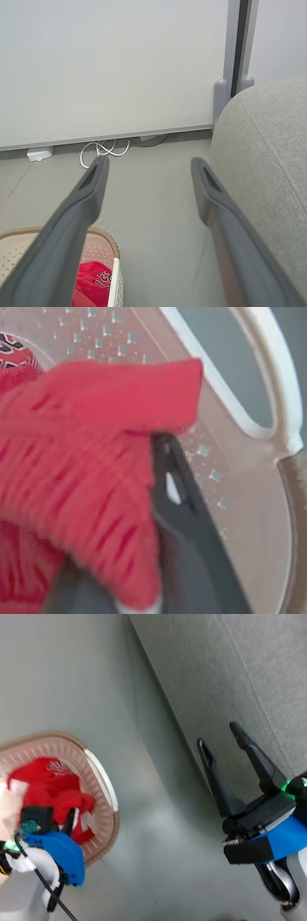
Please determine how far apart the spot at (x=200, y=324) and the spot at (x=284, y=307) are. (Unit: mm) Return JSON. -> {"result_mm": 78}
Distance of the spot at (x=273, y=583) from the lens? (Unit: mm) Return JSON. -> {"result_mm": 167}
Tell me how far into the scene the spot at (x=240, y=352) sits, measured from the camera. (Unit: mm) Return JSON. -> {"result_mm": 347}
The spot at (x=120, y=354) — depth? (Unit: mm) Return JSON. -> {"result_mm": 217}
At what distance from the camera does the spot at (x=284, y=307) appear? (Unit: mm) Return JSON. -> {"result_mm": 361}
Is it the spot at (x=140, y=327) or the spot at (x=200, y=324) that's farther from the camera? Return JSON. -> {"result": "spot at (x=200, y=324)"}
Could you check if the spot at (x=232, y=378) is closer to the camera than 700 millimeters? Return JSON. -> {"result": true}
